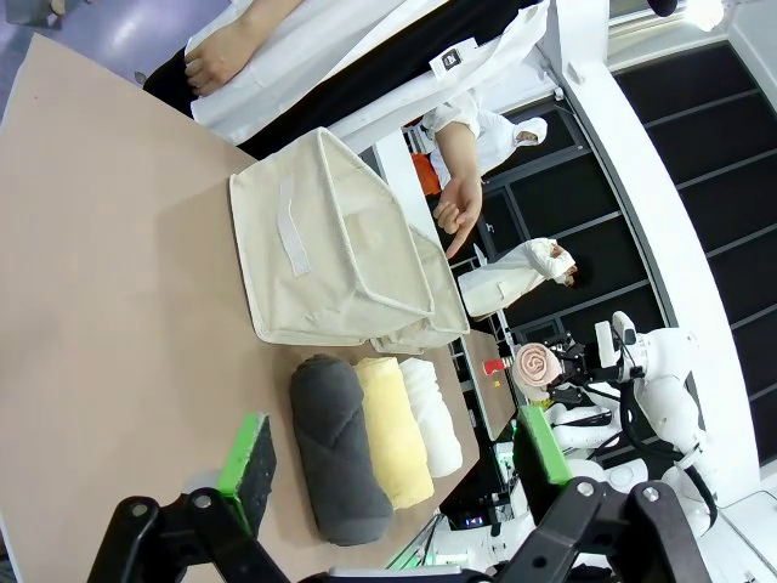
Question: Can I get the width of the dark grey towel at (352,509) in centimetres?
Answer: 7.2 centimeters

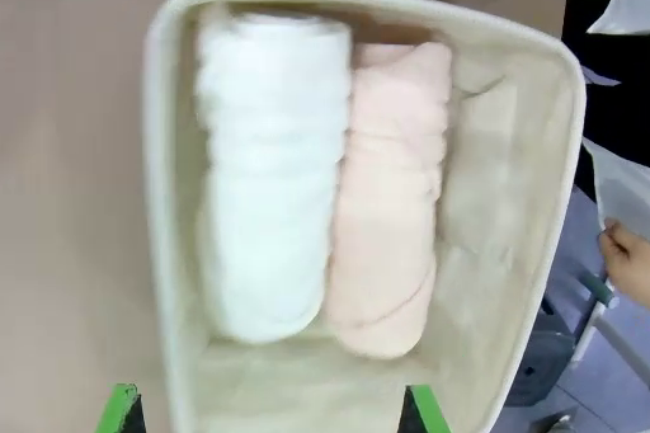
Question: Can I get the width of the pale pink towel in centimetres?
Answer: 5.6 centimeters

